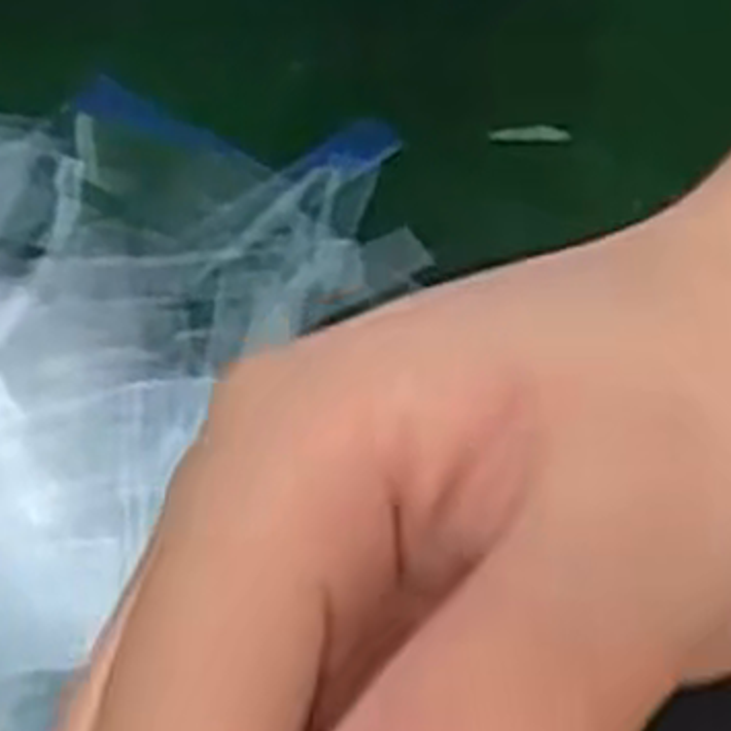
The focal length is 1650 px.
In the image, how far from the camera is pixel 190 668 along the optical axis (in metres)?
0.151

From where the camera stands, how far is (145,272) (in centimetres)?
30.9

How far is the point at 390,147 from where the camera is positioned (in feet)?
1.067

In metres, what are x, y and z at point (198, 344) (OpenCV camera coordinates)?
(-0.030, -0.004, 0.299)

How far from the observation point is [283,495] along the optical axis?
0.514 feet

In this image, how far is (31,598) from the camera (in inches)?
10.67

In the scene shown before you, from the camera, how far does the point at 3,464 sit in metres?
0.285

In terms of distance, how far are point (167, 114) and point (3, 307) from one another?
0.056m

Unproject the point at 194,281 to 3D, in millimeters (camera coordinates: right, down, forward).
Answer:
(-32, -16, 308)

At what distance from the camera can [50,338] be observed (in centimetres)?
29.9

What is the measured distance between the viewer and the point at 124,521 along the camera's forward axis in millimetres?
279

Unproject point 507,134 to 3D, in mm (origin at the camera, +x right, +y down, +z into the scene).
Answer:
(28, -46, 326)

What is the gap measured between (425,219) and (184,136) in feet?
0.172

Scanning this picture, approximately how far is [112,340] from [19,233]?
33 millimetres

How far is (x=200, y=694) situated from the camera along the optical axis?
15.0cm
